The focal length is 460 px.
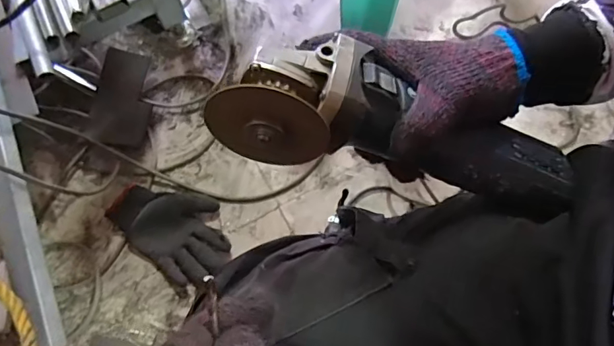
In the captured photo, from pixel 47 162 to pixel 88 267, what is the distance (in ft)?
0.722

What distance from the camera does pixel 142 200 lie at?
2.631 ft

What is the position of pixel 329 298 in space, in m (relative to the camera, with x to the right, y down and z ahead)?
(0.016, 0.087, 0.321)

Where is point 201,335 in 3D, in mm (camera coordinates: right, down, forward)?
(-48, 73, 210)

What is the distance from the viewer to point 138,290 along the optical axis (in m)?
0.774

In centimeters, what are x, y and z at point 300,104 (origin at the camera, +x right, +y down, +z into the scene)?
(-0.4, -4.2, 28.4)

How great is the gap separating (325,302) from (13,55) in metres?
0.694

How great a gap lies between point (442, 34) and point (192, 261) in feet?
2.154

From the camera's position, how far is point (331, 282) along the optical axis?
32.9cm

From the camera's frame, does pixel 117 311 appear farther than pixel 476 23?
No

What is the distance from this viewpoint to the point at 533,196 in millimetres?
366

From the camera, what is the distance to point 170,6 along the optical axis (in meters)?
0.836

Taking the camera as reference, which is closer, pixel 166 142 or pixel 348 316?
pixel 348 316

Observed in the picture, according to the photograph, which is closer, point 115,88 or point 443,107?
point 443,107

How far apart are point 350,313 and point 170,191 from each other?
23.07 inches

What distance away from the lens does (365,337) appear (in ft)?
1.021

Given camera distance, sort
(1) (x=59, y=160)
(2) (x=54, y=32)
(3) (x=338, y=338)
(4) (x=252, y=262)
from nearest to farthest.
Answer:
1. (3) (x=338, y=338)
2. (4) (x=252, y=262)
3. (2) (x=54, y=32)
4. (1) (x=59, y=160)

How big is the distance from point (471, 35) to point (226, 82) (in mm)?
498

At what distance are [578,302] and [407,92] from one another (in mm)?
192

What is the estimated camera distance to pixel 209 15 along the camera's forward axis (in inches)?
37.75

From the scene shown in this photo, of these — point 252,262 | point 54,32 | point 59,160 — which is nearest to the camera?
point 252,262

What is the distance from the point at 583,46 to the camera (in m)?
0.336

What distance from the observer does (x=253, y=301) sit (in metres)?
0.229
